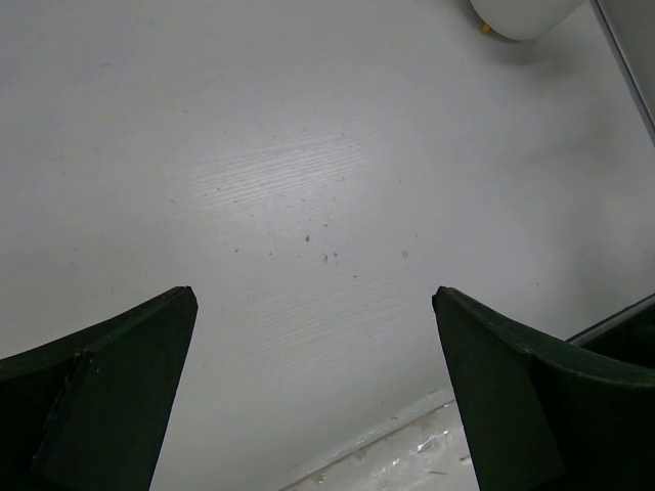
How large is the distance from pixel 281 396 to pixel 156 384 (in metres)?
0.265

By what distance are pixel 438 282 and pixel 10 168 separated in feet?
1.357

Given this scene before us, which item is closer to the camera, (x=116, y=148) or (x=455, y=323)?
(x=455, y=323)

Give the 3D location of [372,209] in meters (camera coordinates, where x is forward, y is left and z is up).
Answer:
(0.429, -0.044, 0.045)

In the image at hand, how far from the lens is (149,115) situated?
0.378m

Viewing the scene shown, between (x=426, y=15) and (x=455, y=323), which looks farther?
(x=426, y=15)

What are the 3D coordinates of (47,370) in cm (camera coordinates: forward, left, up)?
(7.3, 5.2, -2.2)

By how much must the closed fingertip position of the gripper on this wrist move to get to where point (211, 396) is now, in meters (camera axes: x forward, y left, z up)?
(0.197, 0.098, -0.110)

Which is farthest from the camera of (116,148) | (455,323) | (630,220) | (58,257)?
(630,220)

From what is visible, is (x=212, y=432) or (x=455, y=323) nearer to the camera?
(x=455, y=323)

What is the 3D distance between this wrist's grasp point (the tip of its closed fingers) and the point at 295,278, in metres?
0.241

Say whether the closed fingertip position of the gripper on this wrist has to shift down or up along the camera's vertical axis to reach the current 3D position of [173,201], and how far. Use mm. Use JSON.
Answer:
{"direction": "up", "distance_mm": 63}

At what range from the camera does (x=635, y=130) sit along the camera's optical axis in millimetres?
589

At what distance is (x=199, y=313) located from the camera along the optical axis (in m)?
0.356

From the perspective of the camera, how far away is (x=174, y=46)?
0.398 meters

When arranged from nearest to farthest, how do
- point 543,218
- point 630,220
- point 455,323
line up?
point 455,323, point 543,218, point 630,220

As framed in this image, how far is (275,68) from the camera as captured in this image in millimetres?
427

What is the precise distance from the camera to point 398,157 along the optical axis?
1.485ft

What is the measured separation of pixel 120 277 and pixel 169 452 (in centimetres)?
15.2

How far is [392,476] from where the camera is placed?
379mm

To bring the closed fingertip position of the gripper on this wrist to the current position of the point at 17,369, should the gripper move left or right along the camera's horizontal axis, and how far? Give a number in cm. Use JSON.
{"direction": "left", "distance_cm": 5.2}

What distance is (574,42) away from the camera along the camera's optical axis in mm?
587

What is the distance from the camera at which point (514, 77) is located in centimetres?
53.4

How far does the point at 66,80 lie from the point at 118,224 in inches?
5.64

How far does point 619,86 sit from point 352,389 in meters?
0.604

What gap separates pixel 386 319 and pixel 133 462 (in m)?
0.325

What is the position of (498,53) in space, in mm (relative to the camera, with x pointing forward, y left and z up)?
(534, -227, 266)
